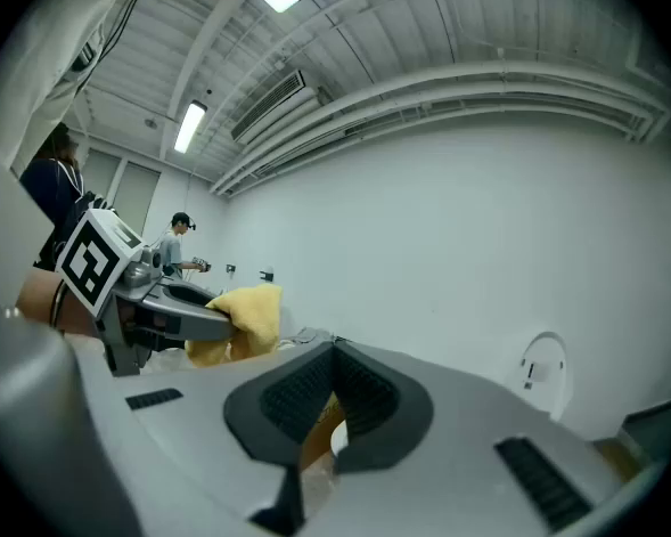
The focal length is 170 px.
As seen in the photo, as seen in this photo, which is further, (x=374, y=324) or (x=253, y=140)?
(x=253, y=140)

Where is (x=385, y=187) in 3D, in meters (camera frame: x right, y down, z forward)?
(0.405, -0.648, 1.271)

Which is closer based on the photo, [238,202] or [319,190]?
[319,190]

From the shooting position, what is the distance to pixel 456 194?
966mm

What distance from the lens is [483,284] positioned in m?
0.842

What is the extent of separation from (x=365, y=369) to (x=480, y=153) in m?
1.549

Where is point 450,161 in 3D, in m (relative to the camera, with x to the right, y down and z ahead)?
(0.845, -0.773, 0.988)

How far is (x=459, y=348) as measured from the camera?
0.874 m

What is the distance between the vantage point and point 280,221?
78.73 inches

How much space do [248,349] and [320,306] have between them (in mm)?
1359

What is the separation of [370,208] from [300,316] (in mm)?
1190

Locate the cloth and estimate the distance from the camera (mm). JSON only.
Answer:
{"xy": [238, 323], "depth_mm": 158}

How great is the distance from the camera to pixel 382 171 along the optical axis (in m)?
1.300

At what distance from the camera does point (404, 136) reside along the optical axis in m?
1.204

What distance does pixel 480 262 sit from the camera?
0.865 metres

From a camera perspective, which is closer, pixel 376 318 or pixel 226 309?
pixel 226 309

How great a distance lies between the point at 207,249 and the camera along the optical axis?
290.5 centimetres

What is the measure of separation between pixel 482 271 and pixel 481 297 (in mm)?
150
